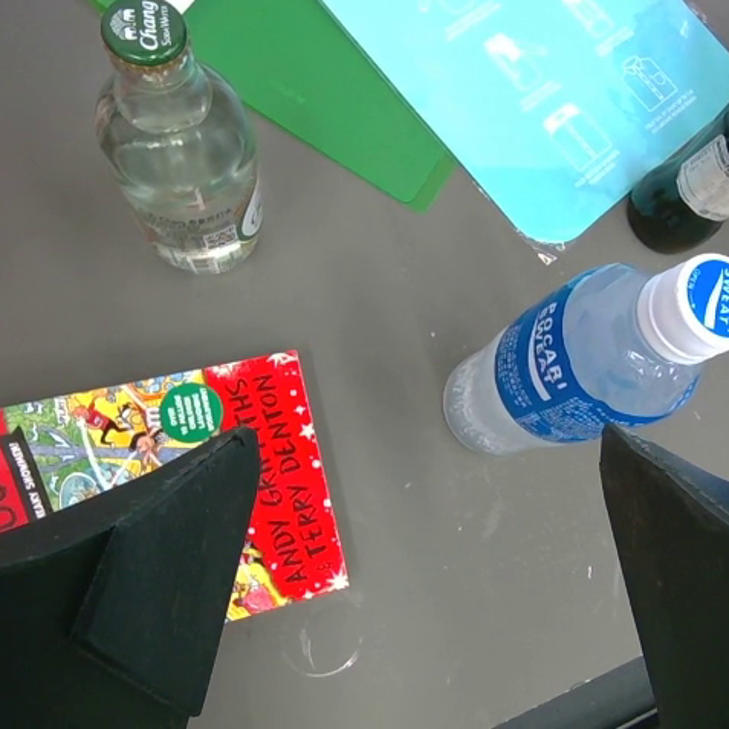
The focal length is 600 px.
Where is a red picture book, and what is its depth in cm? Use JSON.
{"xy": [12, 465], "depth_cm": 28.9}
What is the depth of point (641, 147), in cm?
43.3
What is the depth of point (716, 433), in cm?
40.1
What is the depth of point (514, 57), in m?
0.424
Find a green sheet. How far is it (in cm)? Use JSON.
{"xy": [281, 49], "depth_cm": 38.7}
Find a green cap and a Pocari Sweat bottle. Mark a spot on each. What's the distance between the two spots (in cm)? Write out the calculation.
Green cap: pixel (142, 26), depth: about 19.5 cm
Pocari Sweat bottle: pixel (618, 346), depth: about 19.9 cm
Gap across the image: about 19.0 cm
Depth gap = 19.9 - 19.5 = 0.4 cm
Total distance = sqrt(gap across the image^2 + depth gap^2) = sqrt(19.0^2 + 0.4^2) = 19.0 cm
